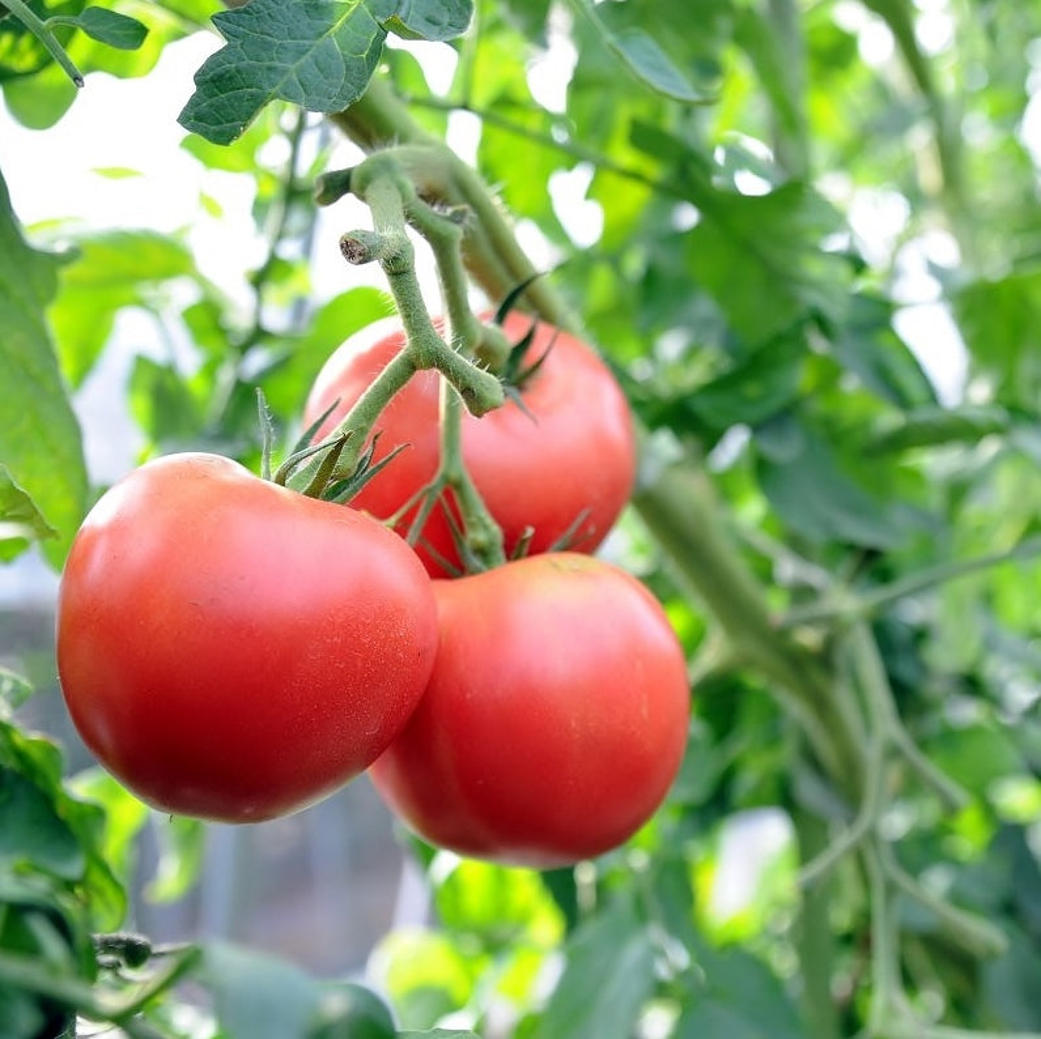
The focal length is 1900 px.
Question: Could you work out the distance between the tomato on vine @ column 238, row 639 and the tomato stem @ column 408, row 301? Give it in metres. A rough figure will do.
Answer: 0.07

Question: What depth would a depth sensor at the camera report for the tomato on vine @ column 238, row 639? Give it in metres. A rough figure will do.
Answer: 0.35

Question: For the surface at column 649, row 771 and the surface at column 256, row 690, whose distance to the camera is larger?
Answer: surface at column 649, row 771

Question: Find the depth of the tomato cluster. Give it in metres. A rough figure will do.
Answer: 0.37

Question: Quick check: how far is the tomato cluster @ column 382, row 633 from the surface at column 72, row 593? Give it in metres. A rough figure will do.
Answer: 0.06

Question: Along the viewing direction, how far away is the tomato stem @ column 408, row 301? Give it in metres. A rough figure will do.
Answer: 0.37

